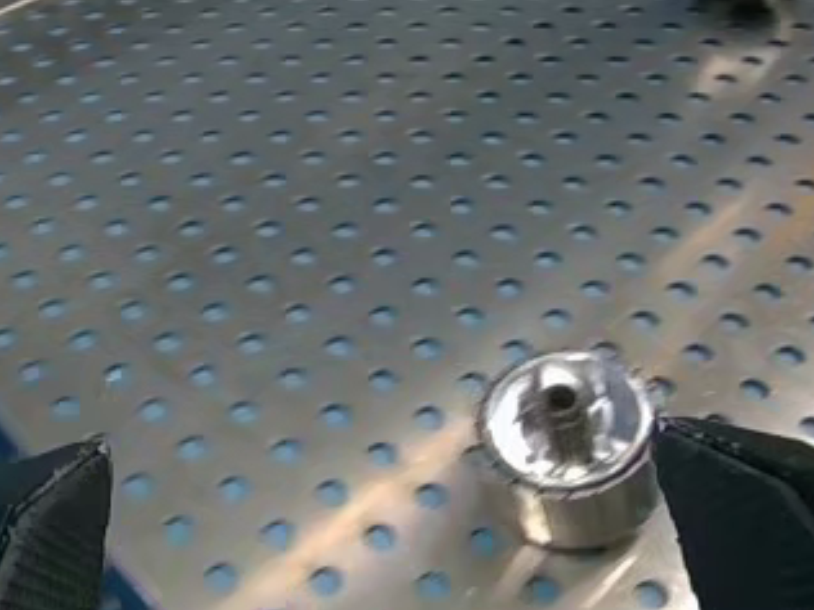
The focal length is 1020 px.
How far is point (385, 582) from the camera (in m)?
0.206
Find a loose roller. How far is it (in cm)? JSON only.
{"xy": [570, 451], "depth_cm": 20.4}
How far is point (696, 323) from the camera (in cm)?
25.3
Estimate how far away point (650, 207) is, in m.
0.284
